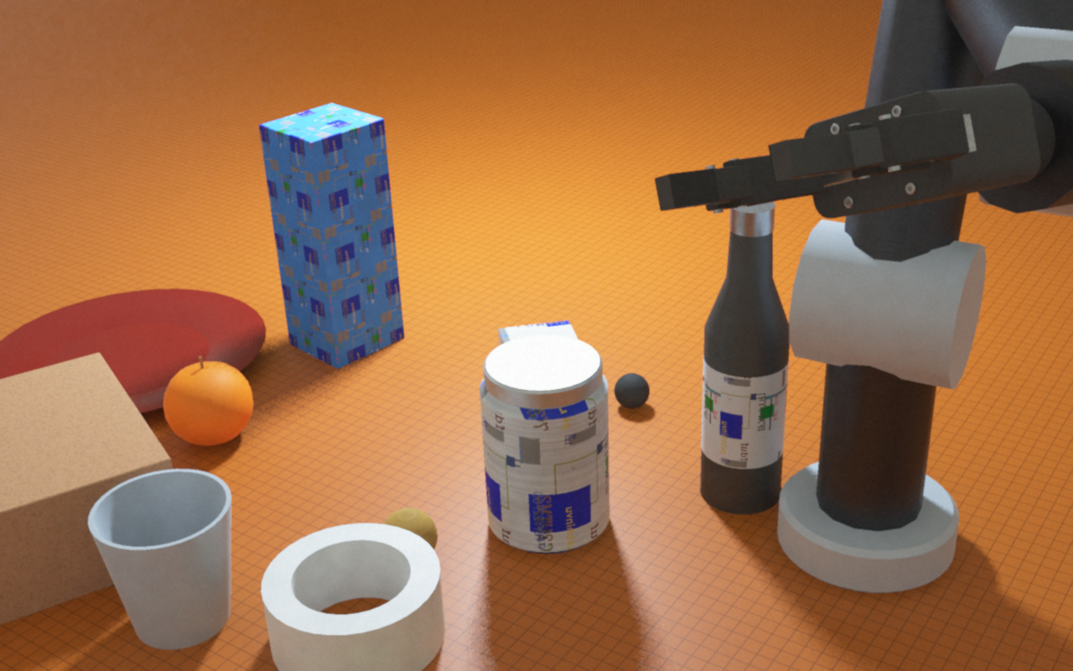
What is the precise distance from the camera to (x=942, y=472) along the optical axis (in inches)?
38.60

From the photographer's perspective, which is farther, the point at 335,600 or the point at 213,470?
the point at 213,470

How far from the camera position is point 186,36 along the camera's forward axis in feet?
7.47

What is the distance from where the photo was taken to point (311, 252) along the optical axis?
1123 millimetres

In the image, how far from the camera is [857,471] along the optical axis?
2.769 ft

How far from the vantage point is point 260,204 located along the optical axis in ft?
5.04

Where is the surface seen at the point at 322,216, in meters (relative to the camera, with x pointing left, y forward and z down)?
(0.183, 1.096, -0.101)

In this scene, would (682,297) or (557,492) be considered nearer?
(557,492)

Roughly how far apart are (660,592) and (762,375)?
164 mm

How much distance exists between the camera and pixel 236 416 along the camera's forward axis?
3.380ft

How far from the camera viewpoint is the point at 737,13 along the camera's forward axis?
7.481 feet

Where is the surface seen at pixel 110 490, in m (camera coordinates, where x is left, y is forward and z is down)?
(0.278, 0.839, 0.101)

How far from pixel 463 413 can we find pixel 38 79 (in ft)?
4.31

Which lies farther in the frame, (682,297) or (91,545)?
(682,297)

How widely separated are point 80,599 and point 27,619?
0.04 meters

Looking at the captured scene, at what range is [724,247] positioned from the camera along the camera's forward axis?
4.503 feet

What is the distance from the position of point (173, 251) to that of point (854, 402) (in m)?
0.86
